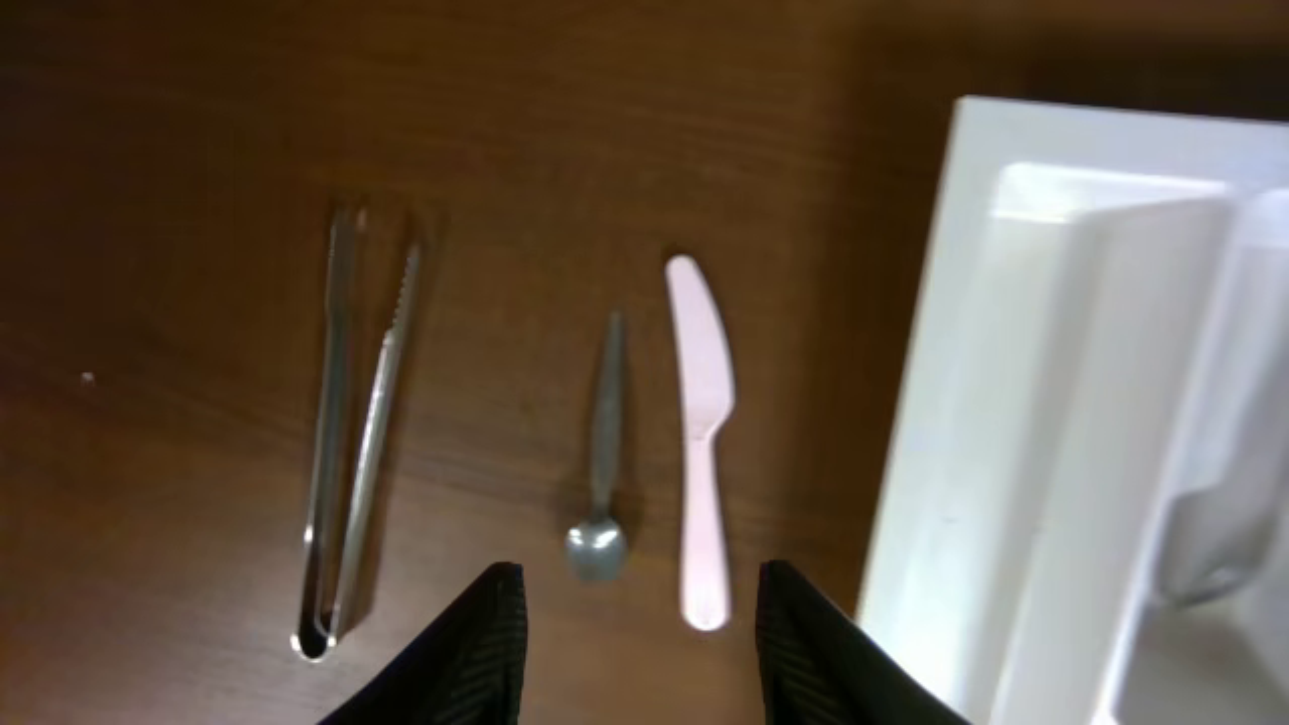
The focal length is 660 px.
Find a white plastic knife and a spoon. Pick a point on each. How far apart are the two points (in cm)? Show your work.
White plastic knife: pixel (699, 333), depth ≈ 28.9 cm
Spoon: pixel (597, 540), depth ≈ 30.7 cm
Difference in the image plane ≈ 10.7 cm
Depth difference = 30.7 − 28.9 = 1.8 cm
Total distance = √(difference in the image plane² + depth difference²) = √(10.7² + 1.8²) = 10.9 cm
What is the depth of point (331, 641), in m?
0.347
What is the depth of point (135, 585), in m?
0.364
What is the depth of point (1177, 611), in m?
0.276
